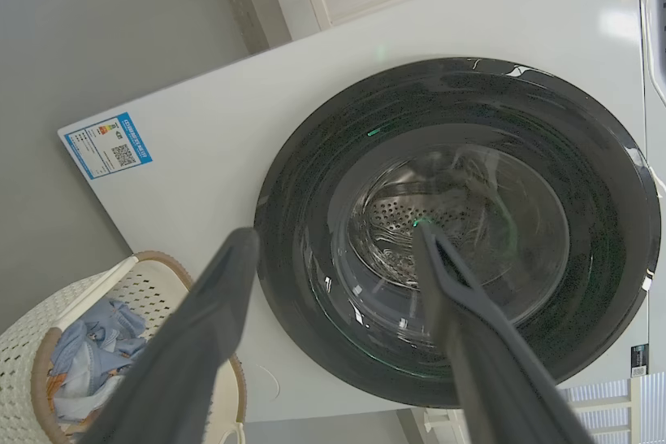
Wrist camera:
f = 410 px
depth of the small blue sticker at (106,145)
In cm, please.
Estimated at 49.7 centimetres.
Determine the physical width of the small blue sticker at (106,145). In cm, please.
My estimate is 6.2 centimetres.
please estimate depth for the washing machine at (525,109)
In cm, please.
Estimated at 38.2 centimetres.
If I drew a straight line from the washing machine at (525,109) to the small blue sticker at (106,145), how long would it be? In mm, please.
Roughly 479 millimetres in a straight line.
